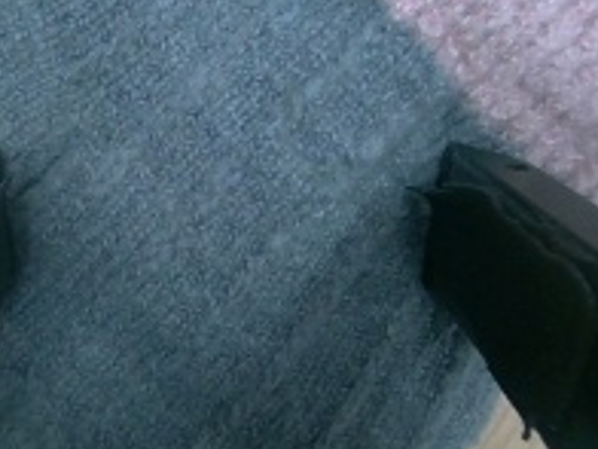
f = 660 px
What distance is the spot at pixel (462,273) from the camera at, in mm? Answer: ~93 mm
Depth reading at the spot at pixel (239,178), in mm? Answer: ~95 mm
distance camera the grey knit at pixel (202,68)
Give it in mm. Answer: ~93 mm
Please tell me the depth of the spot at pixel (160,175) as seen from the camera. Give it in mm. Answer: ~93 mm
